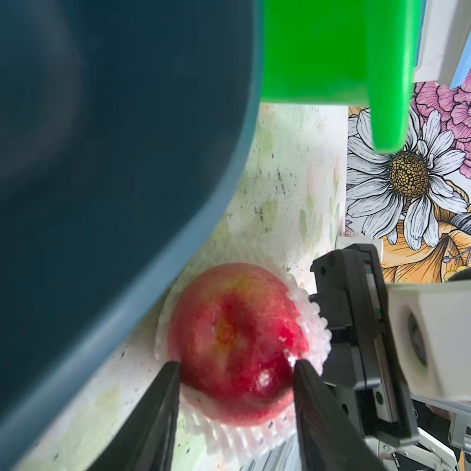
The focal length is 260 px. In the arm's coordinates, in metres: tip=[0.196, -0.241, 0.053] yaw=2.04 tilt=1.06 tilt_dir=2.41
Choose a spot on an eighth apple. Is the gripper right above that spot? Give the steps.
Eighth apple: at (234, 326)
Going straight down, the gripper lands at: (240, 377)
Offset right in the picture ≈ 0.006 m, ignoring height (the point only appears left of the landing spot because of the viewpoint)
Offset up in the picture ≈ 0.015 m
Picture right, in the arm's axes = (cos(yaw), sin(yaw)) = (cos(2.04), sin(2.04)) = (-0.452, 0.892)
Picture up, in the arm's axes = (-sin(yaw), cos(yaw)) = (-0.892, -0.452)
Move = offset right × picture right + offset up × picture up = 0.006 × (-0.452, 0.892) + 0.015 × (-0.892, -0.452) = (-0.016, -0.001) m
Target = tip + move = (0.196, -0.241) + (-0.016, -0.001) = (0.180, -0.242) m
Distance to move = √((-0.016)² + (-0.001)²) = 0.016 m
Lined up (within 0.02 m)? 0.016 < 0.02, so yes
